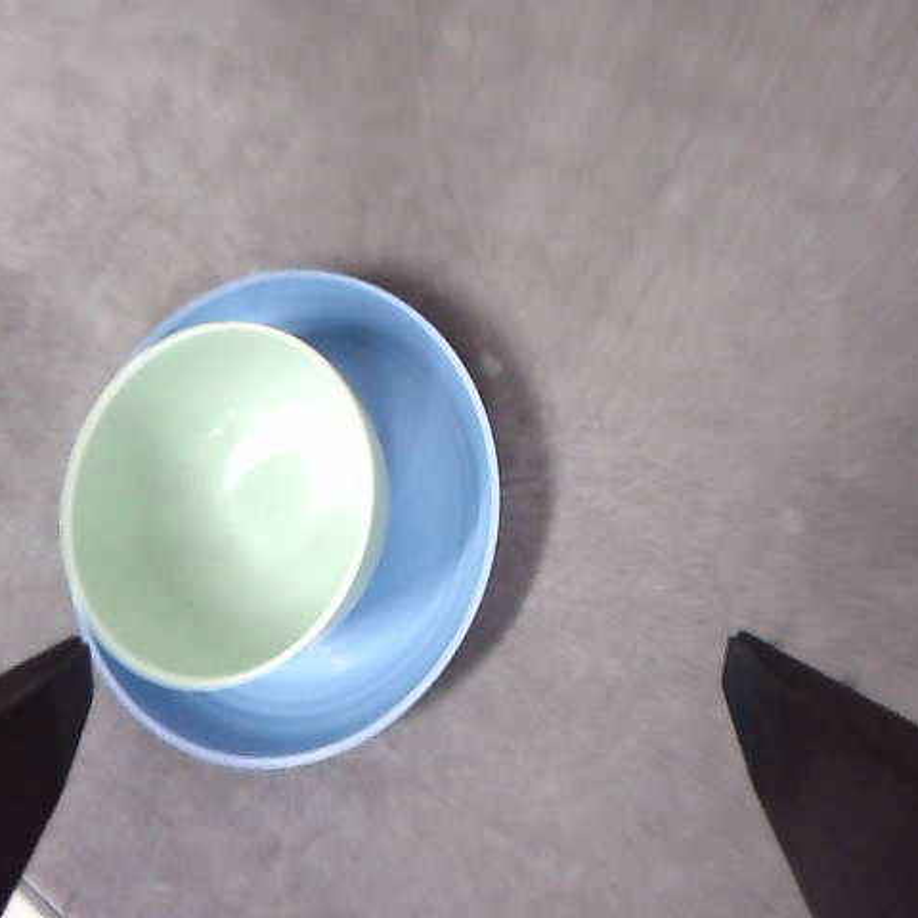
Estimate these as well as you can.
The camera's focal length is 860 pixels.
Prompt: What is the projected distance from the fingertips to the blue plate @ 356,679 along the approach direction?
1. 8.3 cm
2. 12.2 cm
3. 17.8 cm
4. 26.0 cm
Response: 3. 17.8 cm

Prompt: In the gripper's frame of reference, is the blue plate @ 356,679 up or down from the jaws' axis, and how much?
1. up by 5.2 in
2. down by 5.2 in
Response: 2. down by 5.2 in

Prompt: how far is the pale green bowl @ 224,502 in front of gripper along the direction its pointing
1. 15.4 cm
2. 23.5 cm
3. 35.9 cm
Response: 2. 23.5 cm

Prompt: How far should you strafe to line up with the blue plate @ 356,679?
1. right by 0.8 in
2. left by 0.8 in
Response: 2. left by 0.8 in

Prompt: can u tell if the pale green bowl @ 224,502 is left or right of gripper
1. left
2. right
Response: 1. left

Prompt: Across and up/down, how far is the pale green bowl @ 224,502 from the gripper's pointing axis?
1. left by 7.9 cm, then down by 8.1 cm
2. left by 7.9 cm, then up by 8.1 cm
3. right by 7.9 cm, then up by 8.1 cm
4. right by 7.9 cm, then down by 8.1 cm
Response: 1. left by 7.9 cm, then down by 8.1 cm

